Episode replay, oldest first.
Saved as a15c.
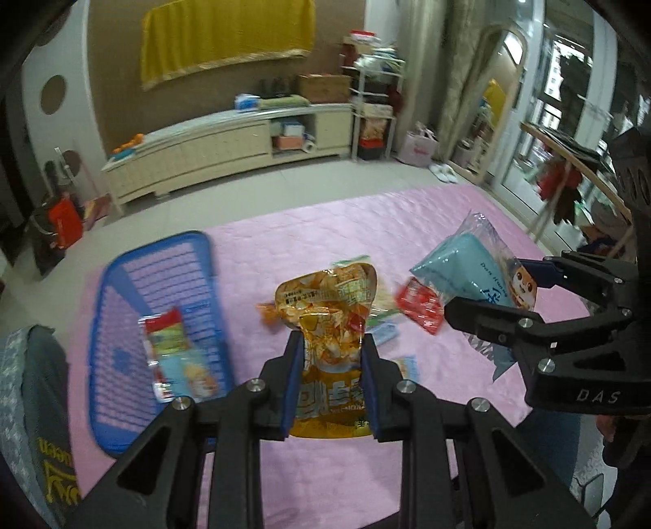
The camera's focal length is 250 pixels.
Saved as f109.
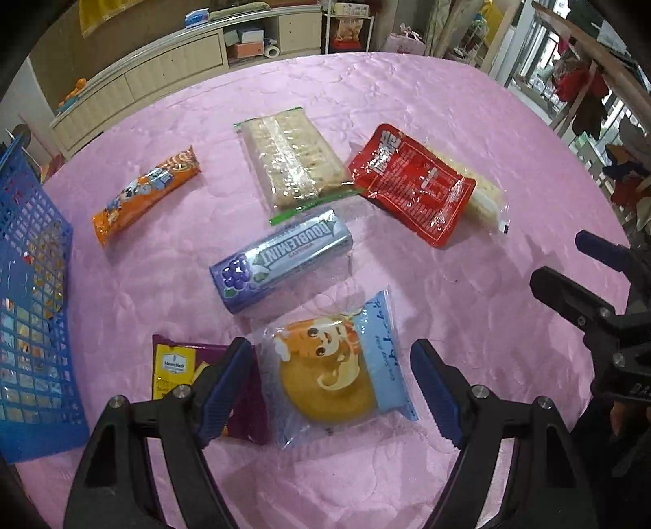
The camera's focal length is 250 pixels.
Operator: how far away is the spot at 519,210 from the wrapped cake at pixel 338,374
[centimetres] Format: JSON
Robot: {"result_cm": 21.9}
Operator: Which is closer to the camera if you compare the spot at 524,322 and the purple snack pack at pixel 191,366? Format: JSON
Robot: {"result": "purple snack pack at pixel 191,366"}
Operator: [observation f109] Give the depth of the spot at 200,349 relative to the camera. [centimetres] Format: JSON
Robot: {"result_cm": 11.6}
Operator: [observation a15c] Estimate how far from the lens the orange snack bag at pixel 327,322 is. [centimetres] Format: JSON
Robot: {"result_cm": 11.5}
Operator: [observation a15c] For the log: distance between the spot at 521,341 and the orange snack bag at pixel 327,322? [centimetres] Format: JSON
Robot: {"result_cm": 8.9}
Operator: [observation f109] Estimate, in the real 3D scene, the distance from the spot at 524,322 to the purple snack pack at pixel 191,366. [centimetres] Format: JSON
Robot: {"result_cm": 22.0}
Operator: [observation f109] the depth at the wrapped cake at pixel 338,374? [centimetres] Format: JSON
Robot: {"result_cm": 10.1}
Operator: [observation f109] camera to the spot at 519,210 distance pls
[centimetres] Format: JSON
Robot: {"result_cm": 18.0}
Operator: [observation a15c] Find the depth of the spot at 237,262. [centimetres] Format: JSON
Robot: {"result_cm": 43.2}
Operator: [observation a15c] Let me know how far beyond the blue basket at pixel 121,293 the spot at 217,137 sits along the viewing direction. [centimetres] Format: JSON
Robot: {"result_cm": 95.5}
